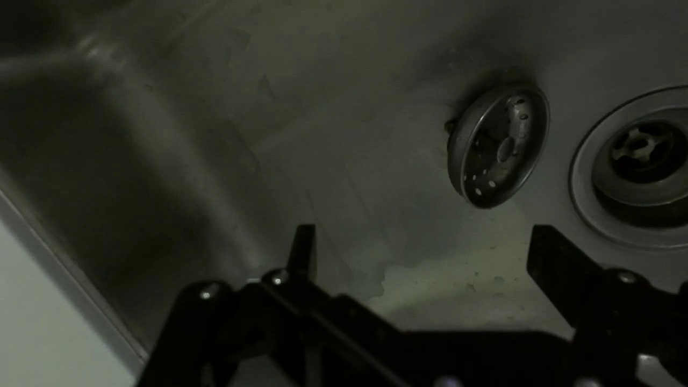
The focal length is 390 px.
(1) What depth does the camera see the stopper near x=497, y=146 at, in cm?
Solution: About 24.8 cm.
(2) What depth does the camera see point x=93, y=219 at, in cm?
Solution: About 29.4 cm.
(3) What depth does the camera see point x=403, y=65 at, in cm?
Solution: About 27.5 cm.
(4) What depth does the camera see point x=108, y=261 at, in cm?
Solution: About 29.4 cm.
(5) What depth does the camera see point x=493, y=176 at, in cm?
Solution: About 25.7 cm.
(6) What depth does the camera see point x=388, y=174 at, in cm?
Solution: About 31.5 cm.
